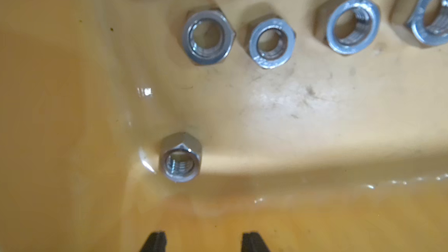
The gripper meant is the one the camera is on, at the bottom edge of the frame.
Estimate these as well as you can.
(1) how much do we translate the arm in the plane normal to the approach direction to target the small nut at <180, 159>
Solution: Left by 0.5 inches and up by 0.2 inches.
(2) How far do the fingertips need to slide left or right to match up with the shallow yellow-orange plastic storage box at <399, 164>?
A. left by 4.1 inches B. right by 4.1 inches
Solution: B
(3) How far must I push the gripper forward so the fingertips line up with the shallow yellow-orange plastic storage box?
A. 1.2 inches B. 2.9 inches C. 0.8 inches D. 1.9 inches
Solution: D
